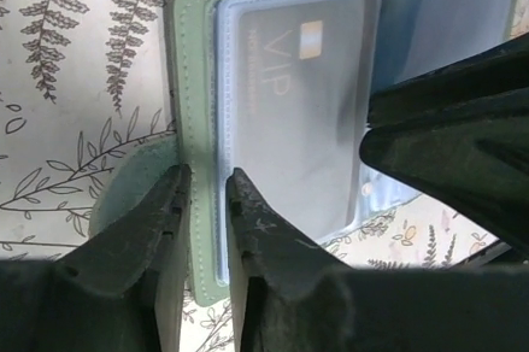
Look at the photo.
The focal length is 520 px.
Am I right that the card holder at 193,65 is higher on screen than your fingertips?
yes
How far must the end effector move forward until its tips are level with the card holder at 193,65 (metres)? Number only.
0.02
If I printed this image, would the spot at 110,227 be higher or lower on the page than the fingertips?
lower
